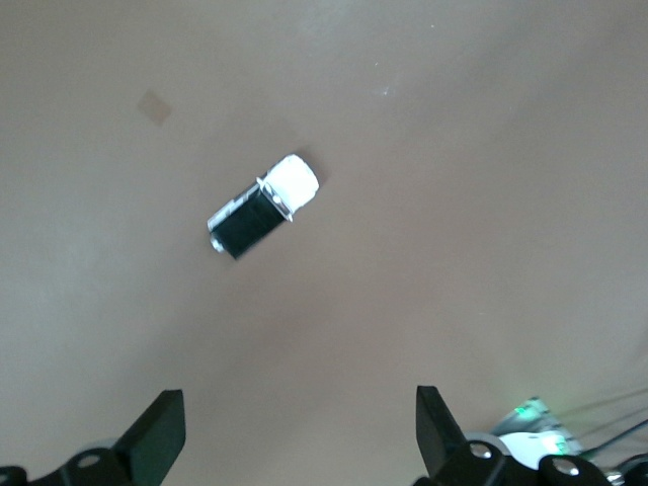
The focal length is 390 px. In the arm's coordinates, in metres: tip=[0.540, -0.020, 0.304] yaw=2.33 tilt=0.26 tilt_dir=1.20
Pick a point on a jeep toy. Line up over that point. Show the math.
Jeep toy: at (263, 207)
Going straight down, the gripper lands at: (287, 222)
Gap right in the image ≈ -0.024 m
Gap up in the image ≈ 0.021 m
Image right, in the arm's axes = (cos(yaw), sin(yaw)) = (cos(2.33), sin(2.33)) = (-0.688, 0.725)
Image up, in the arm's axes = (-sin(yaw), cos(yaw)) = (-0.725, -0.688)
Move = gap right * image right + gap up * image up = -0.024 * (-0.688, 0.725) + 0.021 * (-0.725, -0.688) = (0.001, -0.032) m
Target = tip + move = (0.540, -0.020) + (0.001, -0.032) = (0.541, -0.052) m
Distance to move = sqrt(0.001^2 + (-0.032)^2) = 0.032 m
Already lined up (within 0.02 m)? 0.032 >= 0.02, so no
